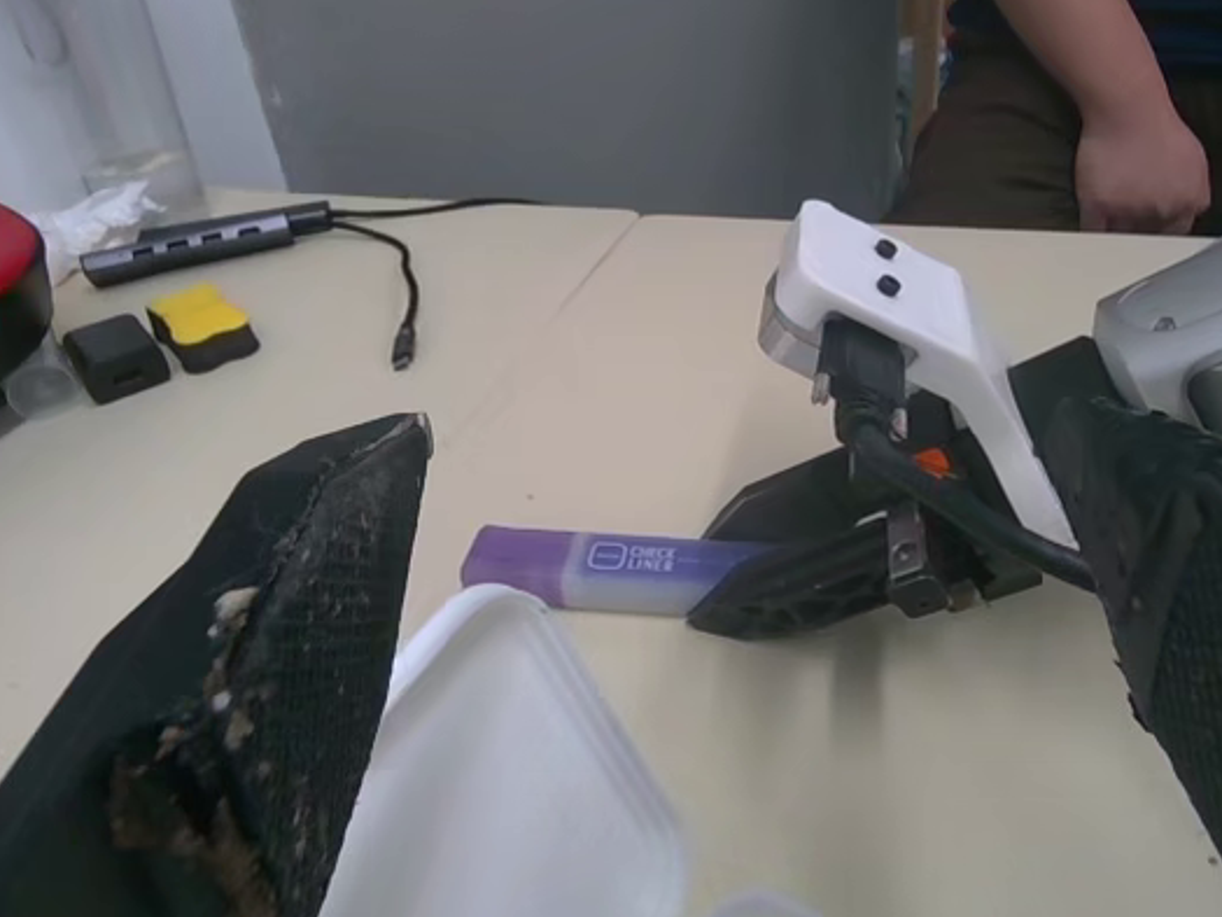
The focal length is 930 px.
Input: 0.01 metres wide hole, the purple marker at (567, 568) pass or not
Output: No
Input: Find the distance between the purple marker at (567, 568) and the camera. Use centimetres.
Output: 29.1
